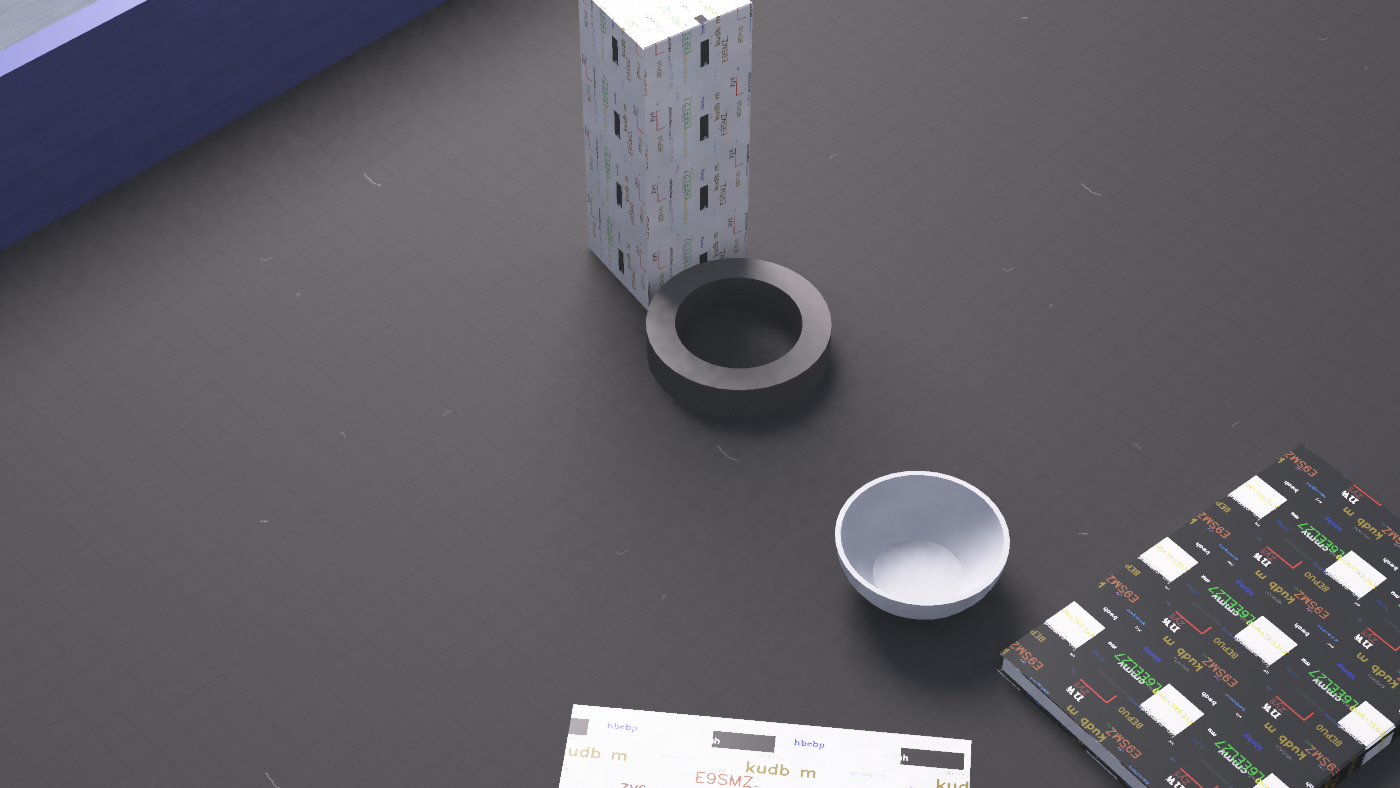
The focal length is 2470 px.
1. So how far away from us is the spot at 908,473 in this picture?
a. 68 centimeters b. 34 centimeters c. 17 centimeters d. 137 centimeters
d.
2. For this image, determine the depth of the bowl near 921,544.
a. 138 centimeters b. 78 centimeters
a.
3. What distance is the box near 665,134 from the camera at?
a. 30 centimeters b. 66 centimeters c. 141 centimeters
c.
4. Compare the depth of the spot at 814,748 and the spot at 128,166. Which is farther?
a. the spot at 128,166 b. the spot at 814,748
a.
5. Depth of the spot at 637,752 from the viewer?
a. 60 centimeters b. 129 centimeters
b.
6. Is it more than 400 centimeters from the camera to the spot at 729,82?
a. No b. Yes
a.
